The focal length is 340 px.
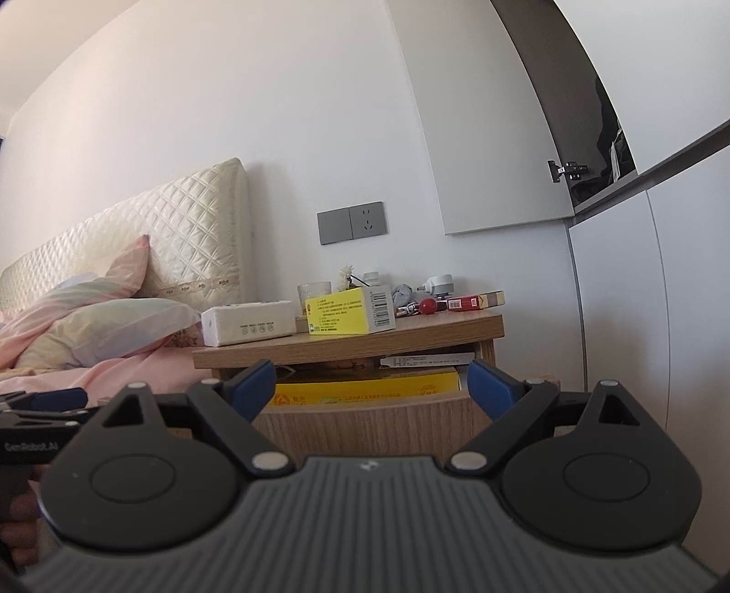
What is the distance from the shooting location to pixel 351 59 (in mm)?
873

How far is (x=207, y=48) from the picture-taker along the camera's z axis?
0.95 m

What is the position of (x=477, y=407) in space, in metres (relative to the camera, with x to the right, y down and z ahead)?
(0.059, 0.070, 0.176)

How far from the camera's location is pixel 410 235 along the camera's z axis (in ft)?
2.74

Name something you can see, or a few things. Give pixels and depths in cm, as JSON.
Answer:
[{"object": "nightstand", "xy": [365, 340], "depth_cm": 37.0}]

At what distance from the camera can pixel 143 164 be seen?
3.166ft

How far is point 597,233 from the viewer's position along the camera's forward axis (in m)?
0.61

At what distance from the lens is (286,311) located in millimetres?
531

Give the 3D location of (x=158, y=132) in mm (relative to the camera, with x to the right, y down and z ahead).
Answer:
(-773, -546, 963)

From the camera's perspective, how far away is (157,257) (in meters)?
0.79

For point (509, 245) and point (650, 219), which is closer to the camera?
point (650, 219)

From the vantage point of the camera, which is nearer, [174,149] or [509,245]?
[509,245]

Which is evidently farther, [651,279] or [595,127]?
[595,127]

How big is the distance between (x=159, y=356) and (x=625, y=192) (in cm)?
93.1

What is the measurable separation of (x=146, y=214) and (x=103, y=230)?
23.9cm

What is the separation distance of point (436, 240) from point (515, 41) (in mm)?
690

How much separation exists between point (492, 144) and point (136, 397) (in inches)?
35.18

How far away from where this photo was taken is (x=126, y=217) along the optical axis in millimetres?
843
